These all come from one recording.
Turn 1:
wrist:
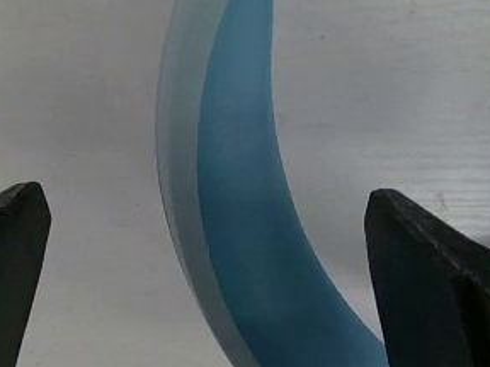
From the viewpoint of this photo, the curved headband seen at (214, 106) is 14.0 cm away.
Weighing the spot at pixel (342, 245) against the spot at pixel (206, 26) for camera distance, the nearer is the spot at pixel (206, 26).
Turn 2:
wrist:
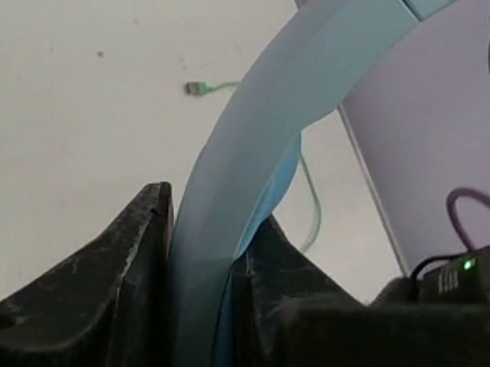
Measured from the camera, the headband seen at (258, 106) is 10.0 cm away.
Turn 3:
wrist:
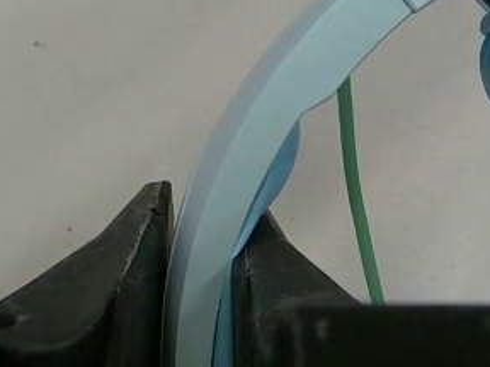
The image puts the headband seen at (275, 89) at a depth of 10.2 cm.
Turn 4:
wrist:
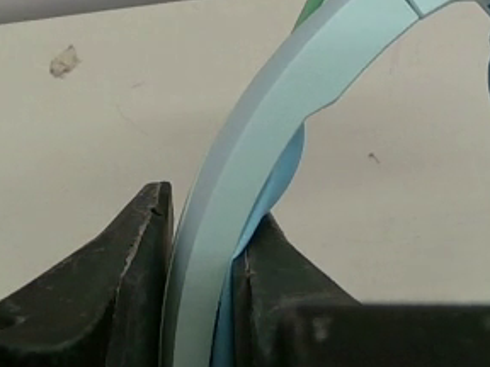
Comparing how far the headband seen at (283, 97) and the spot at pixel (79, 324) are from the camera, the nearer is the spot at pixel (79, 324).
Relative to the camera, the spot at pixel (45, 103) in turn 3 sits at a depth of 50.2 cm.
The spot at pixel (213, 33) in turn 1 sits 13.1 cm from the camera.
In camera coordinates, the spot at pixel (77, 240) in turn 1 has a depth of 25.6 cm.
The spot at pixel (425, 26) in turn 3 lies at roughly 51.0 cm from the camera.
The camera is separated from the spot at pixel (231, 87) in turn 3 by 50.1 cm.
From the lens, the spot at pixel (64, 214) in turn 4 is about 50.0 cm away.
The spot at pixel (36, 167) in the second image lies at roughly 56.4 cm from the camera.
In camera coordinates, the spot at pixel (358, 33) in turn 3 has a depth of 10.1 cm.
